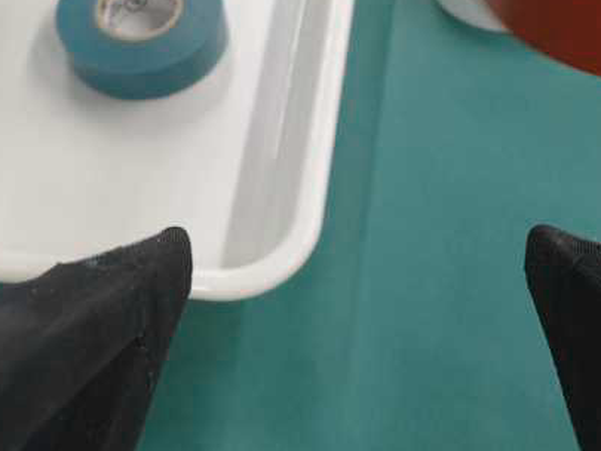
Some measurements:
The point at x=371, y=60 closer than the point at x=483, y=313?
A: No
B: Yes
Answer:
A
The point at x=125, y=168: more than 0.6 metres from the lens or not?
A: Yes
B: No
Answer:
B
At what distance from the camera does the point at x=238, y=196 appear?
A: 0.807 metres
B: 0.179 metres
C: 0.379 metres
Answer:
C
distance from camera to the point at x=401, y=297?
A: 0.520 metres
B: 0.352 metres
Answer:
B
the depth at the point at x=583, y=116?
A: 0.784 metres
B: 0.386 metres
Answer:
B
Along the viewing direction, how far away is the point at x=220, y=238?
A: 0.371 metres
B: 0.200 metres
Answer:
A
